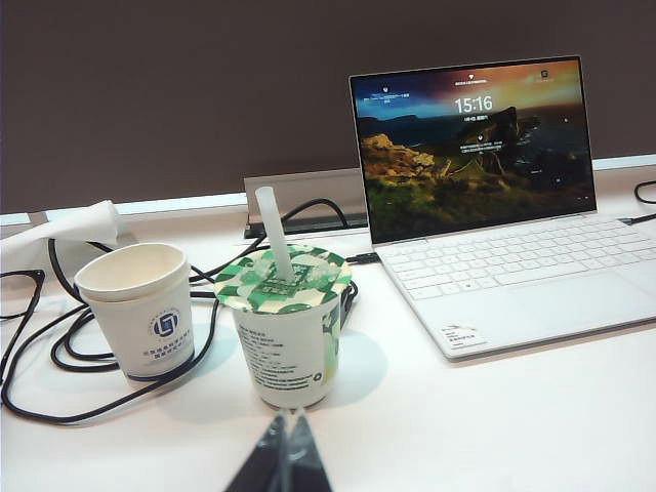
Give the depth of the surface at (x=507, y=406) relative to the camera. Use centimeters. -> Close to 32.0 centimeters.
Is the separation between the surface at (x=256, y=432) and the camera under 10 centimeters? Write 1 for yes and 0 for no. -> 0
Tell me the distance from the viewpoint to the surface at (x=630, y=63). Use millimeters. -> Depth: 685 millimeters.
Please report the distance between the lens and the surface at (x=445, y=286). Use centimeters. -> Its depth is about 45.7 centimeters.
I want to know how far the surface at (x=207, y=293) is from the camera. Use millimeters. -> I'd estimate 469 millimeters.
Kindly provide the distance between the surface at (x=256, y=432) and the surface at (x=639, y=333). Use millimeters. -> Estimated: 313 millimeters.
